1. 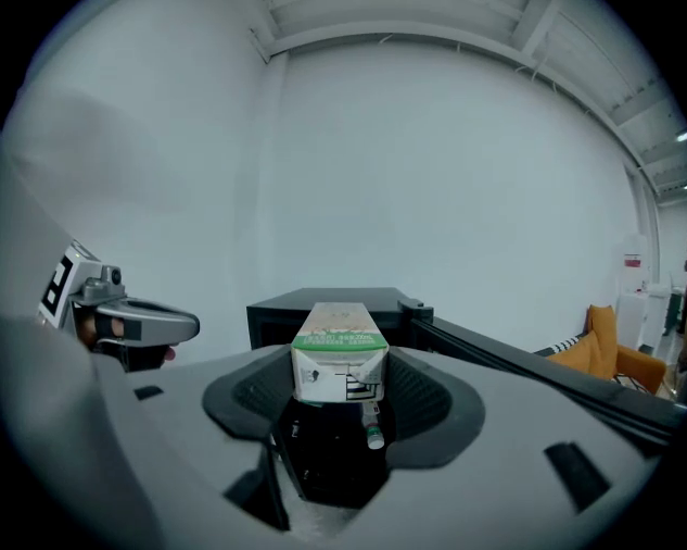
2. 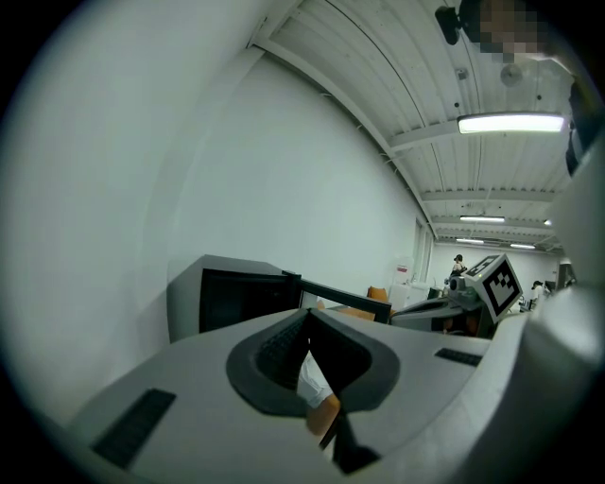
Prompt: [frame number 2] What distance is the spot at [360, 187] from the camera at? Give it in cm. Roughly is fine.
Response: The camera is 149cm from the spot at [360, 187].

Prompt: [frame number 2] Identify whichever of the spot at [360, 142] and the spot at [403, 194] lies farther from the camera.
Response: The more distant is the spot at [403, 194].

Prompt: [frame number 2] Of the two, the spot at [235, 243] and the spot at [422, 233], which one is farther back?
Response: The spot at [422, 233] is the farther one.

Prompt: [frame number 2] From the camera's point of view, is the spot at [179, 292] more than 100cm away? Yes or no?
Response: no

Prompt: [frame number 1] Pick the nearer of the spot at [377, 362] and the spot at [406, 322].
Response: The spot at [377, 362], it seems.

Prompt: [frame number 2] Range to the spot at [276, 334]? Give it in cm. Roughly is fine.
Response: The camera is 7cm from the spot at [276, 334].

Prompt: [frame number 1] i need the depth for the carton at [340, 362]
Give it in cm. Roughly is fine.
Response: Roughly 8cm.

